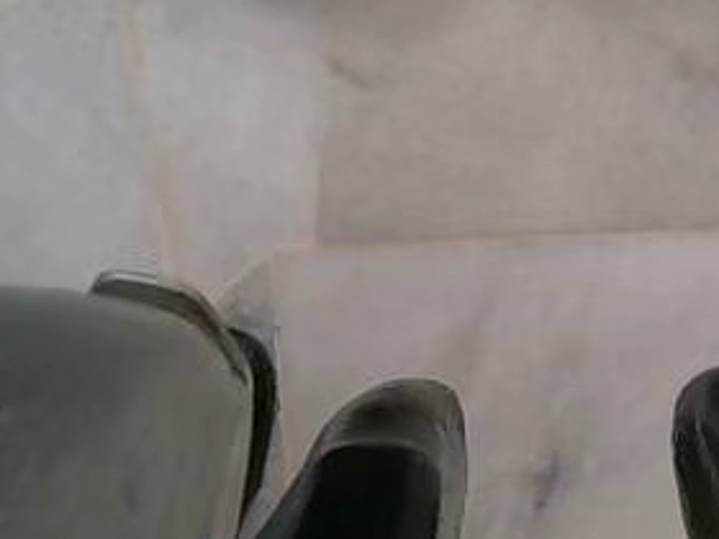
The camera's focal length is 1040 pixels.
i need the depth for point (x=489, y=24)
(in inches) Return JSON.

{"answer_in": 25.2}

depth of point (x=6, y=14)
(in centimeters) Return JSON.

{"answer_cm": 63.3}

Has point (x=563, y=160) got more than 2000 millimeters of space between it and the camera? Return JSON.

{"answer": false}

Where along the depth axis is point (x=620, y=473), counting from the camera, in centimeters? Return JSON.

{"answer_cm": 63.3}

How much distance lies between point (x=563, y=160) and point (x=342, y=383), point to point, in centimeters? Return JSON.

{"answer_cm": 19.3}

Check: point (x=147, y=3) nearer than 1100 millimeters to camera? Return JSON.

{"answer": true}

